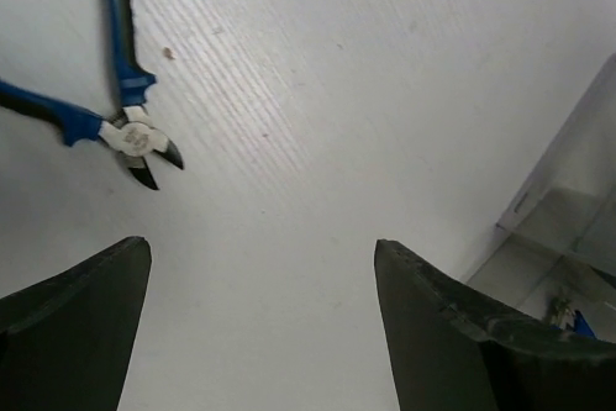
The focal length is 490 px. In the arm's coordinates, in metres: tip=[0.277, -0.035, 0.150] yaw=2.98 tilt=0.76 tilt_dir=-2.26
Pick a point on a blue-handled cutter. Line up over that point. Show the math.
Blue-handled cutter: at (131, 135)
Going straight down, the gripper lands at: (162, 171)
Gap right in the picture ≈ -0.017 m
Gap up in the picture ≈ 0.024 m
Picture right, in the arm's axes = (cos(yaw), sin(yaw)) = (cos(2.98), sin(2.98)) = (-0.987, 0.161)
Picture up, in the arm's axes = (-sin(yaw), cos(yaw)) = (-0.161, -0.987)
Move = gap right * picture right + gap up * picture up = -0.017 * (-0.987, 0.161) + 0.024 * (-0.161, -0.987) = (0.013, -0.026) m
Target = tip + move = (0.277, -0.035) + (0.013, -0.026) = (0.290, -0.061) m
Distance to move = sqrt(0.013^2 + (-0.026)^2) = 0.029 m
Lined up to begin with (within 0.02 m)? 0.029 >= 0.02, so no
